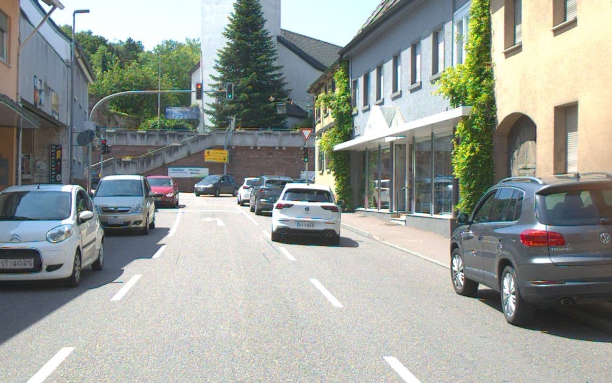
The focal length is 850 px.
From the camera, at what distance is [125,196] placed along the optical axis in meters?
23.9

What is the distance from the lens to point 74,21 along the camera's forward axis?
121ft

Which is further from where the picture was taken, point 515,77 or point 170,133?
point 170,133

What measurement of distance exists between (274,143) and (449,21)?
50711 millimetres

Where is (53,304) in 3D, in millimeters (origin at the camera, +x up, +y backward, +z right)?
(-1364, -10793, -3226)

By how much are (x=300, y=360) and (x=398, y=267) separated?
9238mm

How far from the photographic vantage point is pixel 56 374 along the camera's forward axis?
6.82m

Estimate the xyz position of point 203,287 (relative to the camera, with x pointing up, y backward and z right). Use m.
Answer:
(-1.30, -12.15, -1.47)

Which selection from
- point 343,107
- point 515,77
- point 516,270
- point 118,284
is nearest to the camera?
point 516,270

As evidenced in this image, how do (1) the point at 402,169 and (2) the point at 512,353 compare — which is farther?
(1) the point at 402,169

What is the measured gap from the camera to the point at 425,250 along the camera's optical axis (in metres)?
20.2

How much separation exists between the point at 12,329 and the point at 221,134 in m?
65.5

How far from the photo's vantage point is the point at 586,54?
1502 centimetres

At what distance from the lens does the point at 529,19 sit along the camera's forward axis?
17718 mm

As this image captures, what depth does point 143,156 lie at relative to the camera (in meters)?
76.0

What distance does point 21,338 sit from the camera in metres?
8.24

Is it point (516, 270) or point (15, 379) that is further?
point (516, 270)

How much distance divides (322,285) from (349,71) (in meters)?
25.5

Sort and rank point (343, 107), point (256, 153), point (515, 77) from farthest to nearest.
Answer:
point (256, 153), point (343, 107), point (515, 77)

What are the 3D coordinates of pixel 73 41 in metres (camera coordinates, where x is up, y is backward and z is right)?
(6.27, -37.06, -10.19)

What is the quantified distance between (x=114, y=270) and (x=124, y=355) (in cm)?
735

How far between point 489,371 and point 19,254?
734cm

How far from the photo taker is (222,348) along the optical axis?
768 cm
